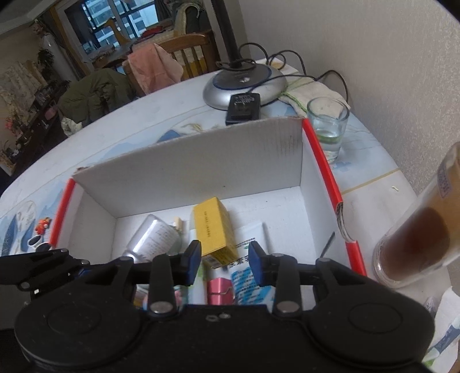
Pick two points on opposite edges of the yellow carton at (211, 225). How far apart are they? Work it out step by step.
Real size ≈ 7.4 cm
Endpoints: (204, 200), (224, 265)
Size in the image = √((224 - 204)² + (265 - 200)²) = 68 px
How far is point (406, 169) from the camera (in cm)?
27.9
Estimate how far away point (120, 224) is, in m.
0.294
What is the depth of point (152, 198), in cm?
26.5
